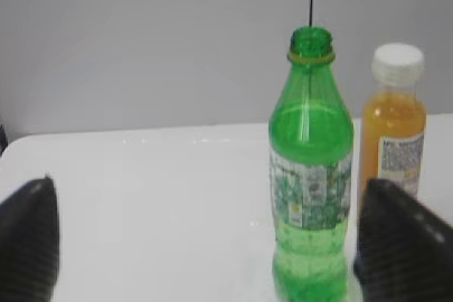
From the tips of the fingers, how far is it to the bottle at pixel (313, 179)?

279 millimeters

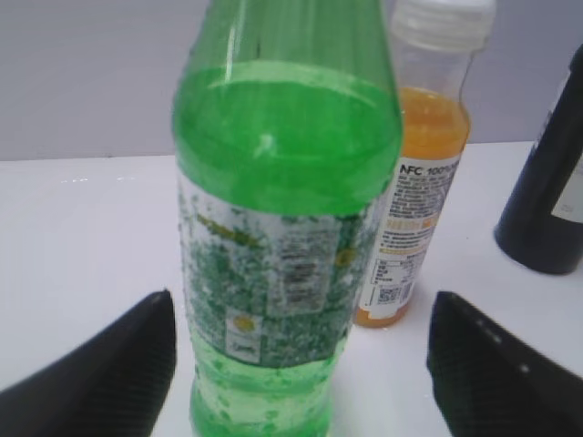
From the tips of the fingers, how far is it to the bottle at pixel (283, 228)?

32 millimeters

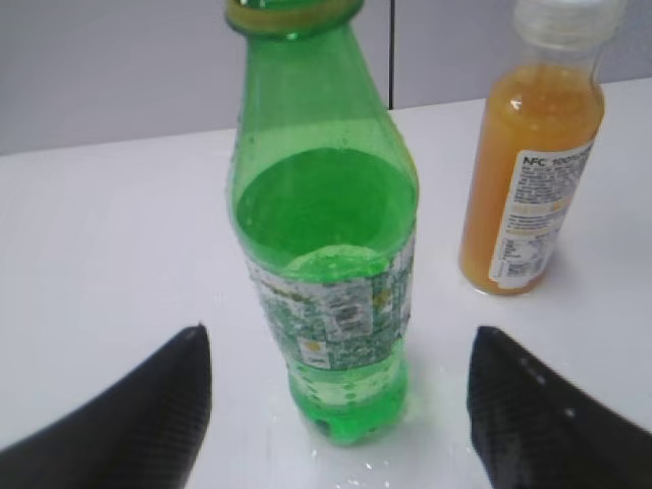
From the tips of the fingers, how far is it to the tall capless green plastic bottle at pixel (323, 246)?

39 millimeters

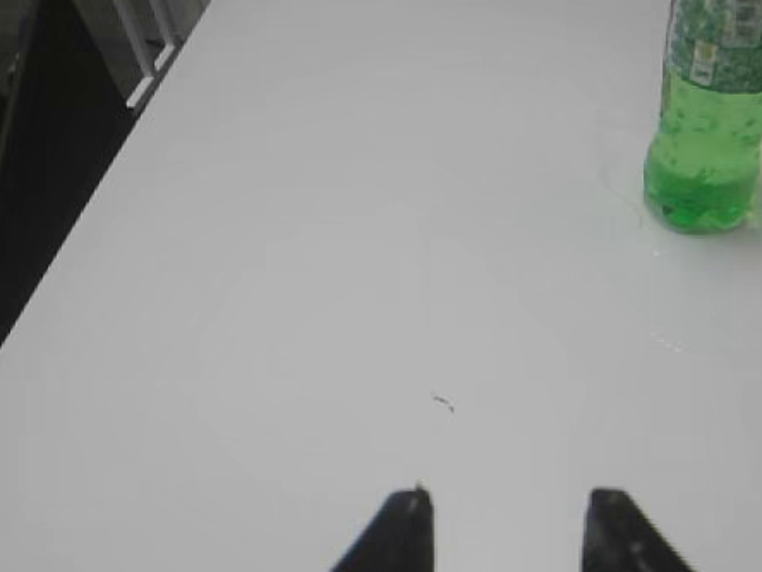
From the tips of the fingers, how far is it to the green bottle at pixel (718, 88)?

320 millimeters

